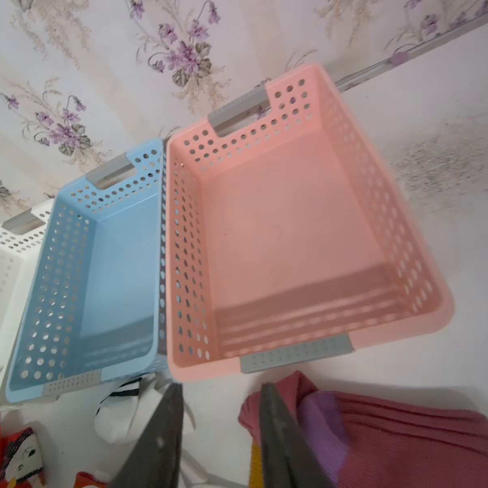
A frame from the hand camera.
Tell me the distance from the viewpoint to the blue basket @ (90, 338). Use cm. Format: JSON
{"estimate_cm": 39.5}
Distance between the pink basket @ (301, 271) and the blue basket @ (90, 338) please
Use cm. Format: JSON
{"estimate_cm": 30.8}
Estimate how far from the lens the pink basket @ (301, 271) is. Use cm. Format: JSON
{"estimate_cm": 29.9}
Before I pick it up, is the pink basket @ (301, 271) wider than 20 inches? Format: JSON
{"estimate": false}
